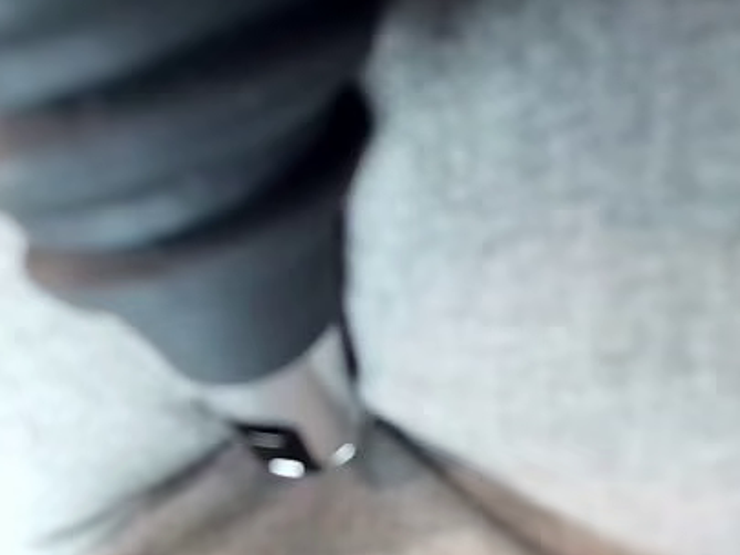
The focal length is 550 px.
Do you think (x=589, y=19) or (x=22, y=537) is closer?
(x=589, y=19)

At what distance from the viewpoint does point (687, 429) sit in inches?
2.45

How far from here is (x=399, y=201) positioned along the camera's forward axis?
6.7 centimetres

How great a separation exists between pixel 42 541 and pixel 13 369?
0.04 m

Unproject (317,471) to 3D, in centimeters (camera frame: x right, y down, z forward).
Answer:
(-0.9, 3.2, 8.9)

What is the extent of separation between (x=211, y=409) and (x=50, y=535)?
0.04 m

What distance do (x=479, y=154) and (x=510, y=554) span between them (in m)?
0.05

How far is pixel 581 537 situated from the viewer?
71 millimetres

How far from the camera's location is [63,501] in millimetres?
85

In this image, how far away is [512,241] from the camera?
0.208 feet

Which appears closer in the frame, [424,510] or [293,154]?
[293,154]

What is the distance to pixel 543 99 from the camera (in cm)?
6.1

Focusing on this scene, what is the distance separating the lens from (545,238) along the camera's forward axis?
62 mm

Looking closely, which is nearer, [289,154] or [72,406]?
[289,154]

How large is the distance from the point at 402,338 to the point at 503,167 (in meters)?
0.03

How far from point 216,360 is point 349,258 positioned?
21 mm

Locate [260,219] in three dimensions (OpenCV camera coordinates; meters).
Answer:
(-0.011, -0.006, 0.056)

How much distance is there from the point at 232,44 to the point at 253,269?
0.02 meters

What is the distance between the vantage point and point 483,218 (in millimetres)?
64

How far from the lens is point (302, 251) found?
0.199ft

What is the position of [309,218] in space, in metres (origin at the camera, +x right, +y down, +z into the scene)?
(-0.006, -0.006, 0.058)
